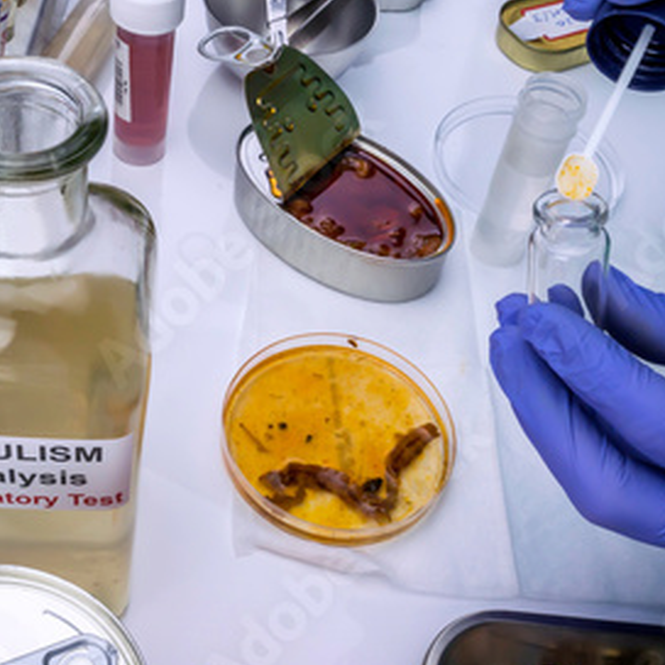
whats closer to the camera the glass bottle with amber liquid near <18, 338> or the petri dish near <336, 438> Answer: glass bottle with amber liquid
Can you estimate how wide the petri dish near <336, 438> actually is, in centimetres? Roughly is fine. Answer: 9
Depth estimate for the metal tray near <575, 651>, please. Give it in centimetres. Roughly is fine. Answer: 54
